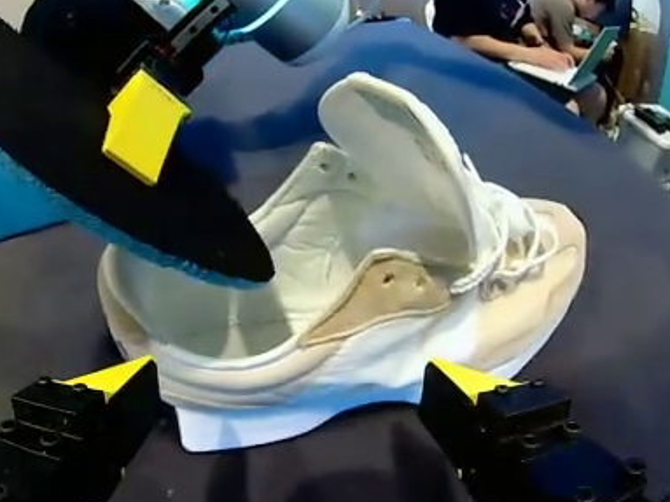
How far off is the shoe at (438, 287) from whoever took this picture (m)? About 0.137 m.
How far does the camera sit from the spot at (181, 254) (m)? The depth is 0.092 m.
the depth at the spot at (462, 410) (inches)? About 3.4 in.
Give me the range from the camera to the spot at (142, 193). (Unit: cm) 9.5 cm or so.
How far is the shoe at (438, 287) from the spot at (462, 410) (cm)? Roughly 5.8 cm in a straight line.
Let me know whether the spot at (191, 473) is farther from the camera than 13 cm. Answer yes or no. yes
